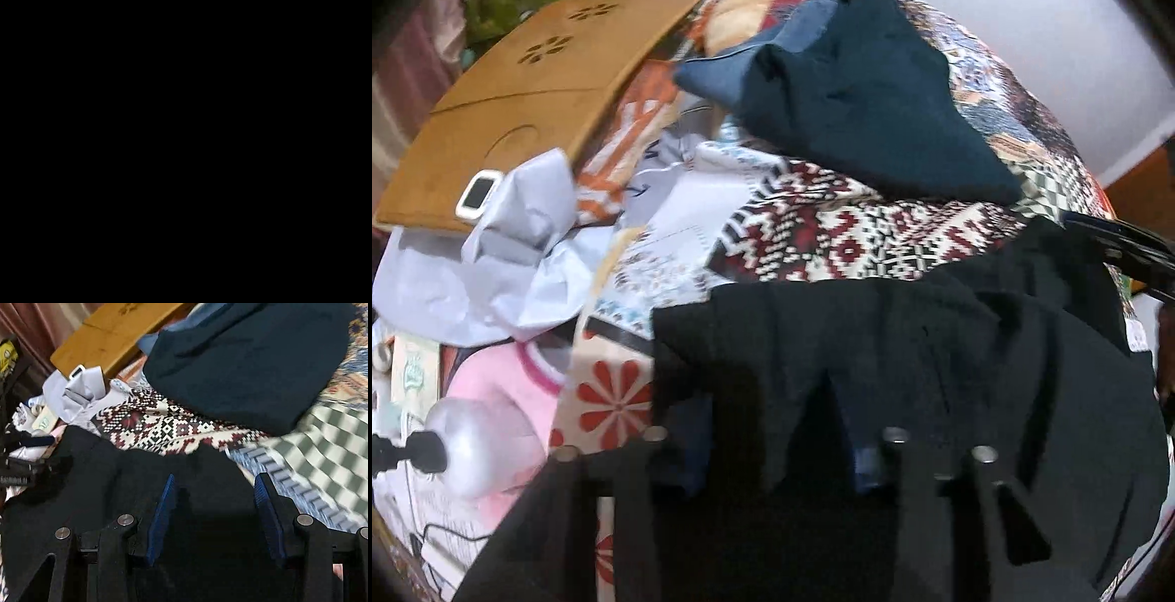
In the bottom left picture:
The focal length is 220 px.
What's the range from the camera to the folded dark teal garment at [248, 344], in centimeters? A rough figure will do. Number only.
26

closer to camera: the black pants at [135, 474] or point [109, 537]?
point [109, 537]

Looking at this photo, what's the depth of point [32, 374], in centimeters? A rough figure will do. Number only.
119

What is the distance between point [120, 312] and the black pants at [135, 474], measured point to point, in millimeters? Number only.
524

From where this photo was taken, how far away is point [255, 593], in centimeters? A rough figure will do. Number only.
10

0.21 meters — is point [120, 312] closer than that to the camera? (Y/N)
N

